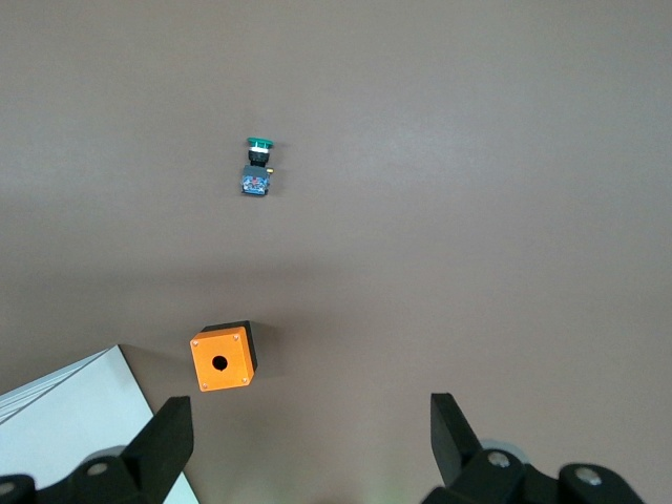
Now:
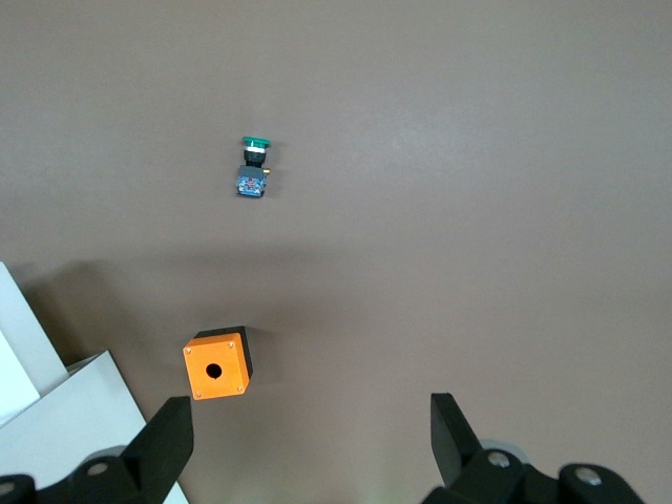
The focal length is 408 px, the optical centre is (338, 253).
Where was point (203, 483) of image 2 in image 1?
[209, 476]
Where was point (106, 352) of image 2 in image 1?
[116, 346]
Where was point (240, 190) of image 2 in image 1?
[245, 189]
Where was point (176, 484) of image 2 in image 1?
[183, 477]
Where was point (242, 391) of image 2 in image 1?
[247, 382]
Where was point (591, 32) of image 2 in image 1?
[579, 34]
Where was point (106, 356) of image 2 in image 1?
[115, 350]
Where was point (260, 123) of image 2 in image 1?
[264, 125]
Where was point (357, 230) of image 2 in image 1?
[357, 226]
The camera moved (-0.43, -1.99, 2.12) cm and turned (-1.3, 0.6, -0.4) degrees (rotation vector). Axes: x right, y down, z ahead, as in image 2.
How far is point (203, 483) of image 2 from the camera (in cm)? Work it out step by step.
In image 1: (209, 476)
Lens distortion: small
Without the rotation = (209, 476) rotated by (1.3, -0.6, 0.4) degrees = (204, 464)
Parallax in y = 464 - 483 = -19 px
Pixels from centre = 464 - 253 = 211 px
Depth = (focal length * move down - pixels from centre * move ahead) / parallax = (408 * (-1.99) - 211 * 2.12) / (-19) = (-811.92 - 447.32) / (-19) = -1259.24 / (-19) = 66.3 cm
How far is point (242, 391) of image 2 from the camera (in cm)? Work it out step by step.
In image 1: (247, 382)
Lens distortion: small
Without the rotation = (247, 382) rotated by (1.3, -0.6, 0.4) degrees = (242, 372)
Parallax in y = 372 - 391 = -19 px
Pixels from centre = 372 - 253 = 119 px
Depth = (focal length * move down - pixels from centre * move ahead) / parallax = (408 * (-1.99) - 119 * 2.12) / (-19) = (-811.92 - 252.28) / (-19) = -1064.2 / (-19) = 56.0 cm
